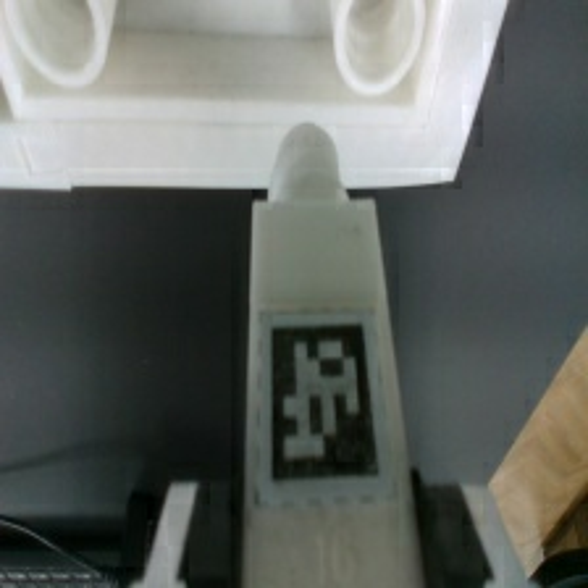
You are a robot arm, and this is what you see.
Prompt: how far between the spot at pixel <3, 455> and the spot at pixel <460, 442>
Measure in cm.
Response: 40

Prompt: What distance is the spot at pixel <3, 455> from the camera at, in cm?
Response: 35

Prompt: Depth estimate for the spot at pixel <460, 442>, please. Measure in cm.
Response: 39

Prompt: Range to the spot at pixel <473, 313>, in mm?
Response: 295

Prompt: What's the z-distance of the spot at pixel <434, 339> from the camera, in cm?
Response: 31

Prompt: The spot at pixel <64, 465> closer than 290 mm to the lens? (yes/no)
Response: no

